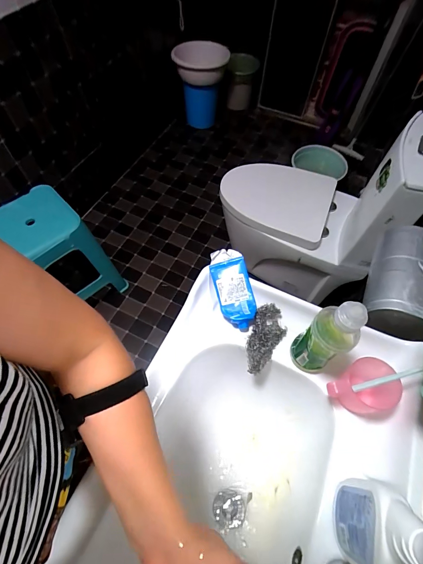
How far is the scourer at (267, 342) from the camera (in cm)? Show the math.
Opposite edges: (275, 304), (252, 374)
Actual size ≈ 14.8 cm
Size in pixels = sqrt((275 - 252)^2 + (374 - 304)^2) = 74 px
Focal length ≈ 300 px
Depth = focal length * actual size / size in pixels = 300 * 14.8 / 74 = 60.0 cm
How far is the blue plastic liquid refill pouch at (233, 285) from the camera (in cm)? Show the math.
Opposite edges: (222, 249), (244, 332)
Actual size ≈ 18.2 cm
Size in pixels = sqrt((244 - 222)^2 + (332 - 249)^2) = 86 px
Depth = focal length * actual size / size in pixels = 300 * 18.2 / 86 = 63.5 cm
